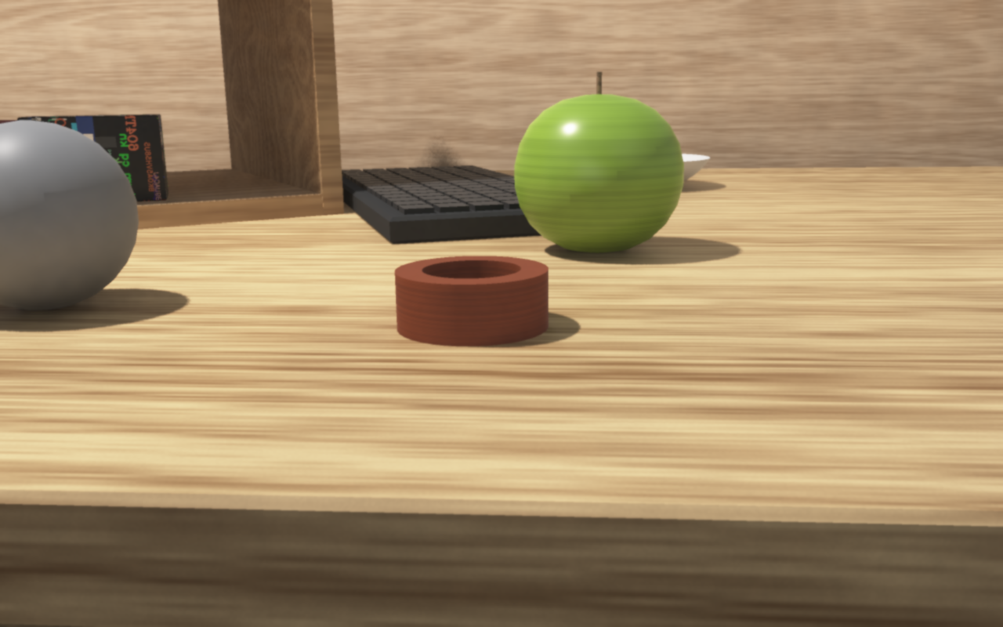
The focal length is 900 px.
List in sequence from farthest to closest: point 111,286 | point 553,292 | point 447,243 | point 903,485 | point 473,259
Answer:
point 447,243 → point 111,286 → point 553,292 → point 473,259 → point 903,485

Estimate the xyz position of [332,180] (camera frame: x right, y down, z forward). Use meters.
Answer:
(-0.108, -0.085, 0.577)

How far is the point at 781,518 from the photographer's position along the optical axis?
0.162m

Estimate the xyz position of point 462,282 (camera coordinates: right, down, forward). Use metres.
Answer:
(-0.012, -0.009, 0.268)

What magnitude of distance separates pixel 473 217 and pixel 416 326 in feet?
0.658

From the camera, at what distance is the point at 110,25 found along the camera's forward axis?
3.453 feet

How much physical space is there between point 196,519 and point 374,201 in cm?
37.1

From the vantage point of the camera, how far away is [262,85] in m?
0.675

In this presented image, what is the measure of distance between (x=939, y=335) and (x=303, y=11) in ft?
1.423

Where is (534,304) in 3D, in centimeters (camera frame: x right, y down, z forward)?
(1.0, -0.3, 27.6)

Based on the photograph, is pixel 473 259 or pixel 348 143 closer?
pixel 473 259

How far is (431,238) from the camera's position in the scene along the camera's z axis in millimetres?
464

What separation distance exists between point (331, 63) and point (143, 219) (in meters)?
0.149

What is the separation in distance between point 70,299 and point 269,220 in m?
0.249

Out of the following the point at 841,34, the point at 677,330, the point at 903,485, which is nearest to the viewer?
the point at 903,485

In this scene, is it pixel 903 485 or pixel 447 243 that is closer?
pixel 903 485

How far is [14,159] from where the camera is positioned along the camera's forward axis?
29.2cm

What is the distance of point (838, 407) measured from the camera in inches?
8.38

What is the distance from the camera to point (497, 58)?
1027 mm

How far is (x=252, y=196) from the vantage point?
0.570 metres

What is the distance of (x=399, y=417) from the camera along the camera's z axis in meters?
0.211

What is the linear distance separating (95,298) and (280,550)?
0.213 meters

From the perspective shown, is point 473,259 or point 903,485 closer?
point 903,485
